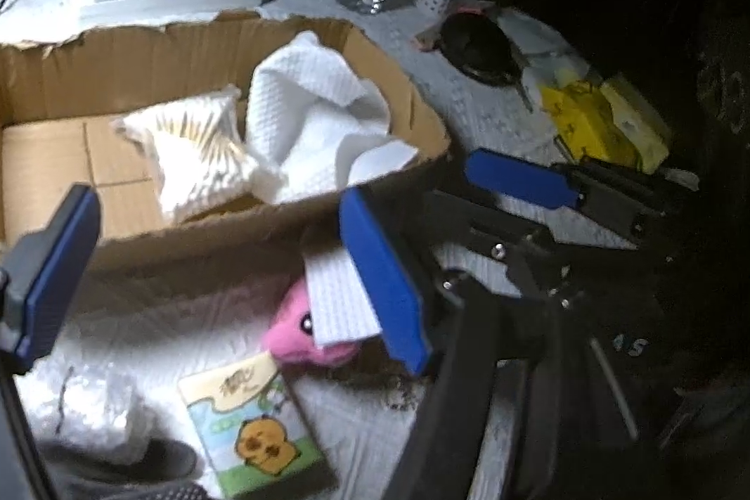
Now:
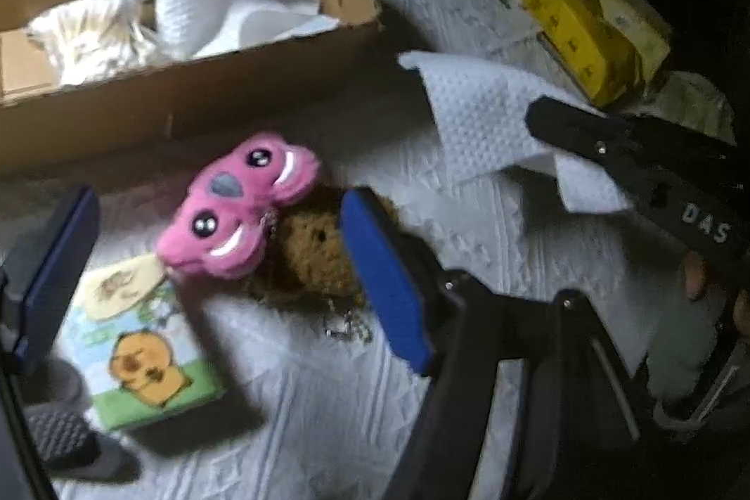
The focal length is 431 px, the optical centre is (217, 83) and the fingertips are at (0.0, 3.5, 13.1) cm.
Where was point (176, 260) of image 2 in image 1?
[281, 353]
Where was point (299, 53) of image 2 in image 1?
[387, 182]
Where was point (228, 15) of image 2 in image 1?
[306, 124]
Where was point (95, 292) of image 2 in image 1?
[220, 388]
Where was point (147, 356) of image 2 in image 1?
[266, 436]
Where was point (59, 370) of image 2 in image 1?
[176, 450]
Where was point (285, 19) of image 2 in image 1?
[365, 140]
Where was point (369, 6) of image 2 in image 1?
[440, 137]
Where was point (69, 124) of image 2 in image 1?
[177, 236]
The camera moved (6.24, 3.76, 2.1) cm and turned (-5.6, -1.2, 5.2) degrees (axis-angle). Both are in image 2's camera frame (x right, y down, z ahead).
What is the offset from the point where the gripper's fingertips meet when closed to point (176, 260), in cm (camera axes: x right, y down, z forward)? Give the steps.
Same point in image 1: (281, 353)
Lens distortion: too large to triangulate
Depth: about 16.3 cm
Right of the camera: about -1.7 cm
Down from the camera: about 7.1 cm
Offset = (right, down, depth) - fingertips = (-1.7, 7.1, 16.3) - (0.0, 3.5, 13.1) = (-1.7, 3.6, 3.2) cm
Between the fingers? no
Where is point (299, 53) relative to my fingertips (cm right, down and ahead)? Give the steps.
Same point in image 1: (387, 182)
Lens distortion: too large to triangulate
Depth: about 19.8 cm
Right of the camera = (x - centre x) * depth / focal length = (299 - 217) * 19.8 / 431 = 3.8 cm
Down from the camera = (y - centre y) * depth / focal length = (53 - 83) * 19.8 / 431 = -1.4 cm
Offset = (right, down, depth) - fingertips = (3.8, -1.4, 19.8) - (0.0, 3.5, 13.1) = (3.8, -4.9, 6.7) cm
Between the fingers? no
